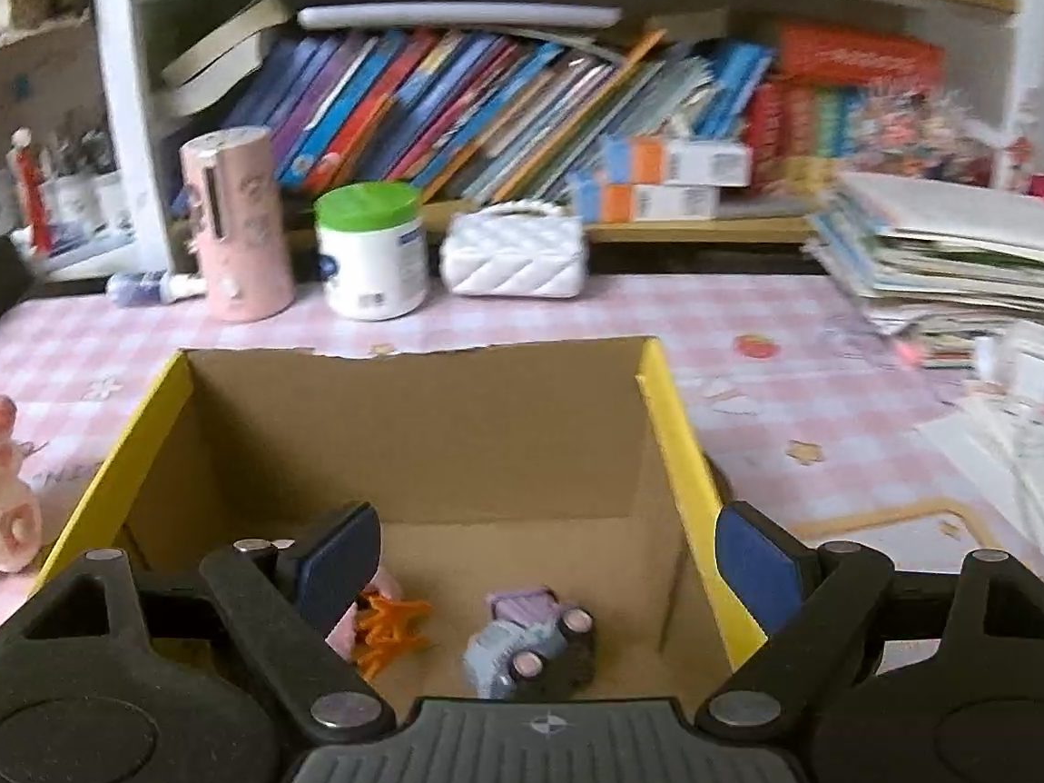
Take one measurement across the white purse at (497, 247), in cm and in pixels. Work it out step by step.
True size ≈ 12.7 cm
Endpoints: (442, 246), (587, 251)
Size in pixels = sqrt((587 - 442)^2 + (251 - 246)^2) = 145 px
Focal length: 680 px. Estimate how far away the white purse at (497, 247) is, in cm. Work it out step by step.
Distance from the camera = focal length * true size / size in pixels = 680 * 12.7 / 145 = 59.6 cm
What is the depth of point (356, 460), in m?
0.347
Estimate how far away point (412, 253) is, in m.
0.572
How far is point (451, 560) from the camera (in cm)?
35.3
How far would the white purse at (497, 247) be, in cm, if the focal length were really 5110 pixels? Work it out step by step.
Distance from the camera = focal length * true size / size in pixels = 5110 * 12.7 / 145 = 447.6 cm
